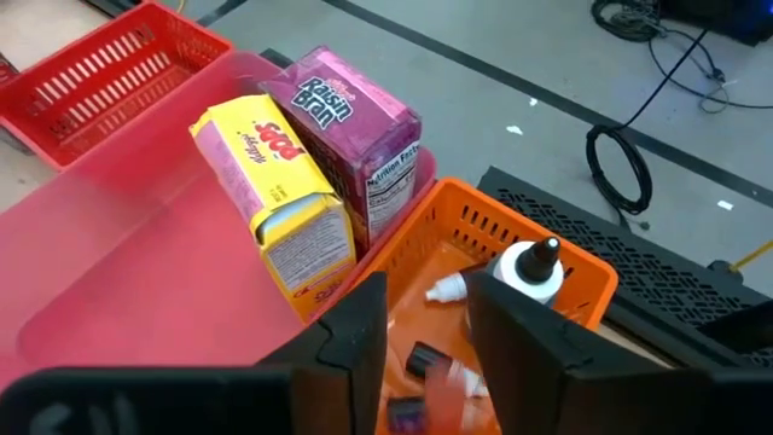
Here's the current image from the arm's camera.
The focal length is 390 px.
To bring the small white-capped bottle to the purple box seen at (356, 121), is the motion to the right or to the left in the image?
left
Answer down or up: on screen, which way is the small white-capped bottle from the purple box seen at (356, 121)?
down
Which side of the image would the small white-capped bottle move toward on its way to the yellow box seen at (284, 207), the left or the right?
left
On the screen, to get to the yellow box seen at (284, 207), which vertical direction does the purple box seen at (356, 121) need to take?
down
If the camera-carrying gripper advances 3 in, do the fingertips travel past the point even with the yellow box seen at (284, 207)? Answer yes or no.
yes
